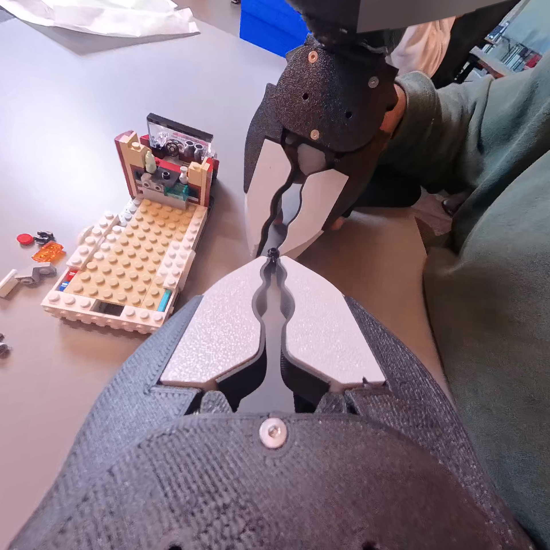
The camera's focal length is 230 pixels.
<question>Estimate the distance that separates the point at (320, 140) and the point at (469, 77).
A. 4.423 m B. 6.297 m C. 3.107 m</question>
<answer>A. 4.423 m</answer>
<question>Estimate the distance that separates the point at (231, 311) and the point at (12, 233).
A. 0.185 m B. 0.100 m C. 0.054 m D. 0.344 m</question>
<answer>A. 0.185 m</answer>
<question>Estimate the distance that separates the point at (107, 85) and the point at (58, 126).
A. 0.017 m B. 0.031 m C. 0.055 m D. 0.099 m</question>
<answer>D. 0.099 m</answer>
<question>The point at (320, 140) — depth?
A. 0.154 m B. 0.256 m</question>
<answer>A. 0.154 m</answer>
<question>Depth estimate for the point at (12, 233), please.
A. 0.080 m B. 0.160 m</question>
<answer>B. 0.160 m</answer>
